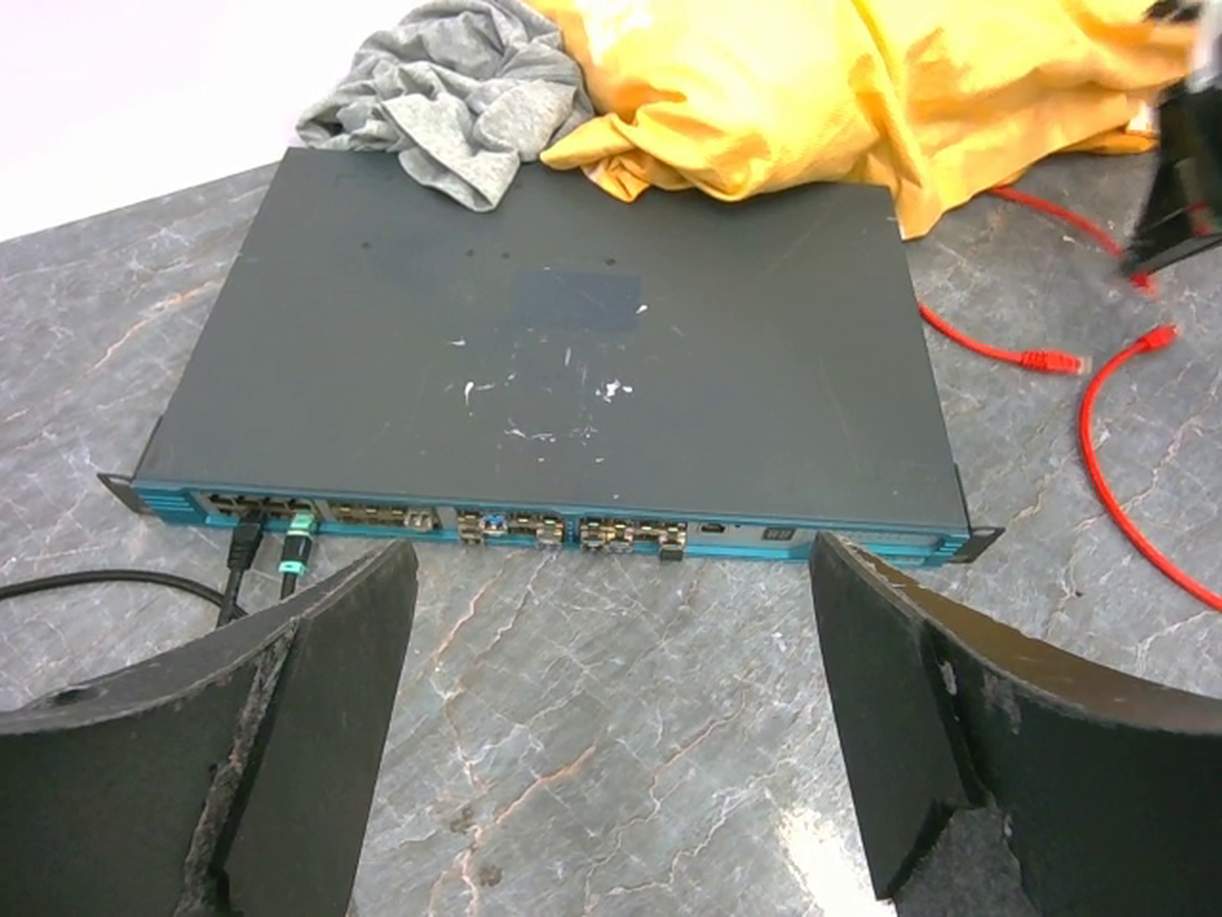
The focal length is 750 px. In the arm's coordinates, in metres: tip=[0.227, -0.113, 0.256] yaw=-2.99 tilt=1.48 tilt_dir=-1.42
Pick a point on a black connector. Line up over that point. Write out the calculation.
Black connector: pixel (249, 535)
Where the gripper would land: (602, 796)
Error right in the image: about -0.191 m
Error up in the image: about 0.122 m
Image right, in the arm's axes = (cos(yaw), sin(yaw)) = (cos(-2.99), sin(-2.99)) = (-0.989, -0.151)
Image up, in the arm's axes = (-sin(yaw), cos(yaw)) = (0.151, -0.989)
Move = error right * image right + error up * image up = -0.191 * (-0.989, -0.151) + 0.122 * (0.151, -0.989) = (0.207, -0.092) m
New position = tip + move = (0.227, -0.113) + (0.207, -0.092) = (0.434, -0.205) m
Length of the move = sqrt(0.207^2 + (-0.092)^2) = 0.227 m
Lined up already (within 0.02 m)? 0.227 >= 0.02, so no
